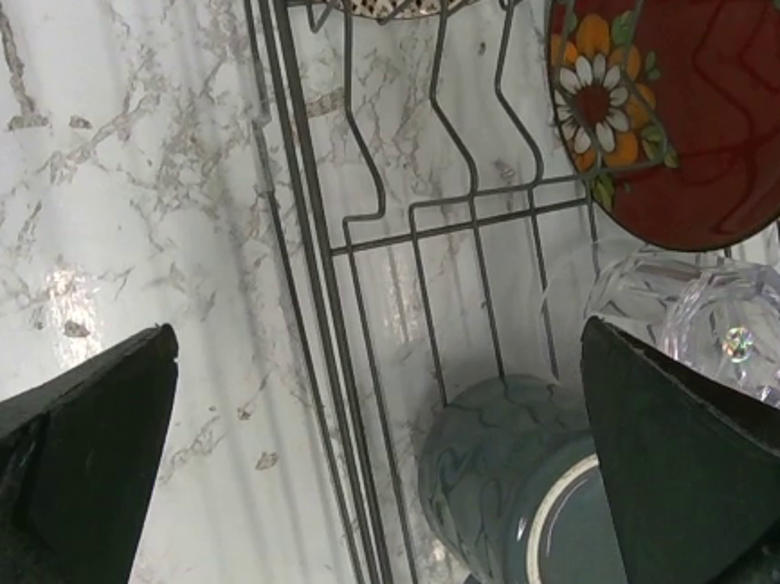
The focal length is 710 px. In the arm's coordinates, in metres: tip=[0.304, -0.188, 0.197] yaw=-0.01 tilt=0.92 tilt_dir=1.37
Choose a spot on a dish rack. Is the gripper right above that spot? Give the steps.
Dish rack: pixel (417, 267)
Going straight down, the gripper lands at: (284, 298)
Gap right in the image ≈ 0.064 m
Gap up in the image ≈ 0.014 m
Image right, in the arm's axes = (cos(yaw), sin(yaw)) = (cos(-0.01), sin(-0.01)) = (1.000, -0.010)
Image up, in the arm's axes = (-sin(yaw), cos(yaw)) = (0.010, 1.000)
Move = gap right × image right + gap up × image up = 0.064 × (1.000, -0.010) + 0.014 × (0.010, 1.000) = (0.064, 0.013) m
New position = tip + move = (0.304, -0.188) + (0.064, 0.013) = (0.368, -0.175) m
Distance to move = √(0.064² + 0.013²) = 0.065 m
Lined up (within 0.02 m)? 0.065 ≥ 0.02, so no
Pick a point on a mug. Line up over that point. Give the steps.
Mug: pixel (512, 494)
Going straight down, the gripper lands at: (284, 298)
Gap right in the image ≈ 0.069 m
Gap up in the image ≈ -0.064 m
Image right, in the arm's axes = (cos(yaw), sin(yaw)) = (cos(-0.01), sin(-0.01)) = (1.000, -0.010)
Image up, in the arm's axes = (-sin(yaw), cos(yaw)) = (0.010, 1.000)
Move = gap right × image right + gap up × image up = 0.069 × (1.000, -0.010) + (-0.064) × (0.010, 1.000) = (0.068, -0.065) m
New position = tip + move = (0.304, -0.188) + (0.068, -0.065) = (0.372, -0.253) m
Distance to move = √(0.068² + (-0.065)²) = 0.094 m
Lined up before moving (within 0.02 m)? 0.094 ≥ 0.02, so no
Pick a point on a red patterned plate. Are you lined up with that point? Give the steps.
Red patterned plate: pixel (712, 105)
Going straight down, the gripper lands at: (284, 298)
Gap right in the image ≈ 0.154 m
Gap up in the image ≈ 0.077 m
Image right, in the arm's axes = (cos(yaw), sin(yaw)) = (cos(-0.01), sin(-0.01)) = (1.000, -0.010)
Image up, in the arm's axes = (-sin(yaw), cos(yaw)) = (0.010, 1.000)
Move = gap right × image right + gap up × image up = 0.154 × (1.000, -0.010) + 0.077 × (0.010, 1.000) = (0.155, 0.075) m
New position = tip + move = (0.304, -0.188) + (0.155, 0.075) = (0.459, -0.113) m
Distance to move = √(0.155² + 0.075²) = 0.172 m
Lined up (within 0.02 m)? 0.172 ≥ 0.02, so no
